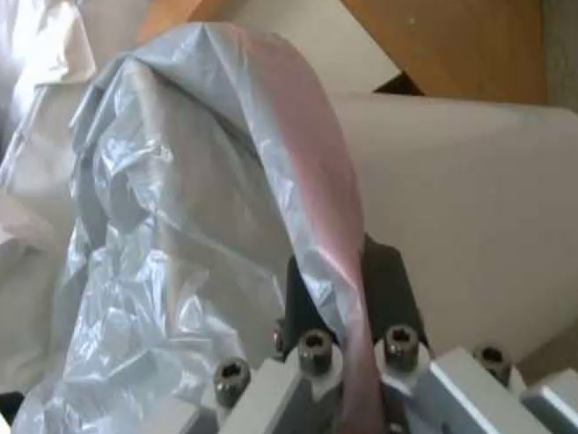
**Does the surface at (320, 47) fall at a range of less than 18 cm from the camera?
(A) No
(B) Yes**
A

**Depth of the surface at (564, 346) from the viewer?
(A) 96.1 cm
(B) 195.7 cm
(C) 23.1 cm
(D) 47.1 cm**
D

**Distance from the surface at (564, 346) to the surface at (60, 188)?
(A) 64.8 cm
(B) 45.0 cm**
A

